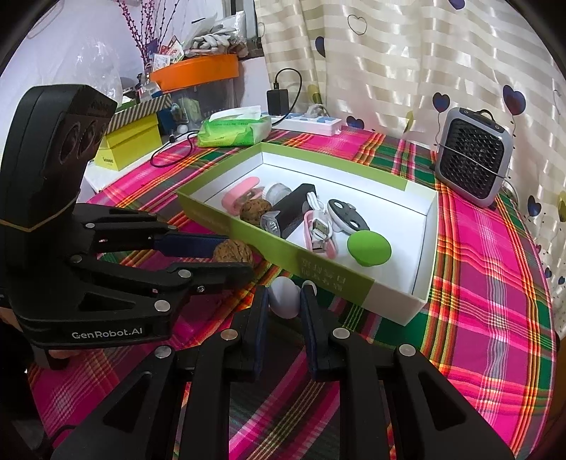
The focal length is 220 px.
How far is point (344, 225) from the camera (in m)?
0.179
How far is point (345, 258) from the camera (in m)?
0.177
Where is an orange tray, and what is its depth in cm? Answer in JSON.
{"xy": [195, 70], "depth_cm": 39.7}
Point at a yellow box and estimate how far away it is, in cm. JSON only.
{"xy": [120, 147], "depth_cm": 37.0}
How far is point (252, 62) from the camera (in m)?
0.491
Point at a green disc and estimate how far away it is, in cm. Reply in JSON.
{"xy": [370, 249], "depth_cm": 14.4}
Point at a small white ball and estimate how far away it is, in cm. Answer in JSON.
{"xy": [283, 293], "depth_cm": 12.1}
